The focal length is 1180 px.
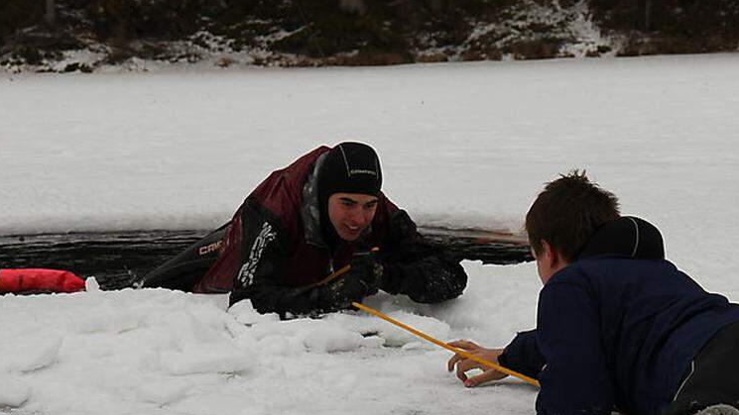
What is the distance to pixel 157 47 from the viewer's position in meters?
31.1

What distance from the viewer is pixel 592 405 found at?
129 inches

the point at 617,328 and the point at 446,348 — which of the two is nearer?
the point at 617,328

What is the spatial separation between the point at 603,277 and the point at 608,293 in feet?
0.16

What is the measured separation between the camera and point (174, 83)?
2266cm

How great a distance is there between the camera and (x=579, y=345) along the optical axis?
10.4 feet

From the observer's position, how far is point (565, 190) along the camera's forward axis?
3.49 metres

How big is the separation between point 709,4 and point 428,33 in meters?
7.71

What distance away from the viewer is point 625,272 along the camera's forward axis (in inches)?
127

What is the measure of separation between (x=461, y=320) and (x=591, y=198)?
190cm

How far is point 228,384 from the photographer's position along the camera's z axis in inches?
166

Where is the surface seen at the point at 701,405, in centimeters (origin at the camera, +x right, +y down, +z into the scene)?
(73, 44, 257)

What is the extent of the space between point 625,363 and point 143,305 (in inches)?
94.0

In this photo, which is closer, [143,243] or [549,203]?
[549,203]

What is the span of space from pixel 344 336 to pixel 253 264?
0.65 m

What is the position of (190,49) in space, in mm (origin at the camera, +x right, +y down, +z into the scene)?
(-4638, -4125, 31087)

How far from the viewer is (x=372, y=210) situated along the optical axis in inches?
201

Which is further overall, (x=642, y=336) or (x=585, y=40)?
(x=585, y=40)

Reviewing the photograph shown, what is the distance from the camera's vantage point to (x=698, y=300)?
3.17m

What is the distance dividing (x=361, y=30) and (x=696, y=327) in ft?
91.5

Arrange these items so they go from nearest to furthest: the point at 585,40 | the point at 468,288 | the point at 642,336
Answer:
the point at 642,336 < the point at 468,288 < the point at 585,40

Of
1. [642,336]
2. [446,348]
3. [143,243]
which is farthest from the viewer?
[143,243]

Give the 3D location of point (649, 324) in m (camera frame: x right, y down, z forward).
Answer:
(0.76, 0.32, 3.16)
